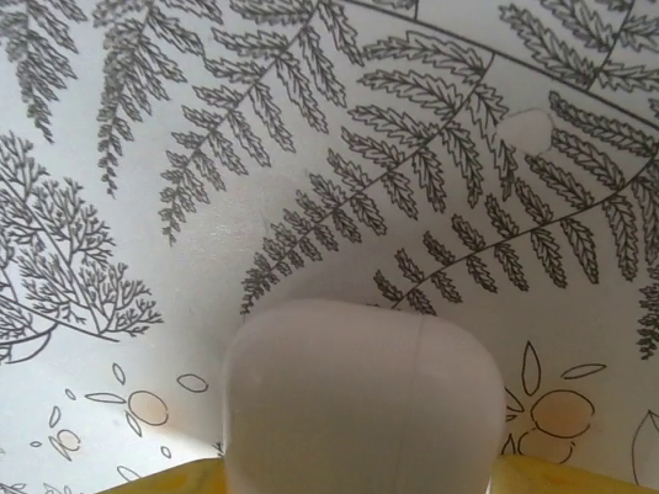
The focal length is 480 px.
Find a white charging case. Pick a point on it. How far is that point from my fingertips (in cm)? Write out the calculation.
Where the fingertips would meet: at (363, 478), depth ≈ 9.3 cm
White charging case: at (362, 412), depth ≈ 7.4 cm
Forward = object depth - fingertip depth = 7.4 - 9.3 = -1.9 cm
Right of the fingertips ≈ 0.0 cm
Down from the fingertips ≈ -1.8 cm
Straight-line distance = √(forward² + right² + down²) = √((-1.9)² + 0.0² + (-1.8)²) = 2.6 cm
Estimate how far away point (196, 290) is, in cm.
8.7
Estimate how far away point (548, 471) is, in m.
0.08
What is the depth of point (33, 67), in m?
0.07
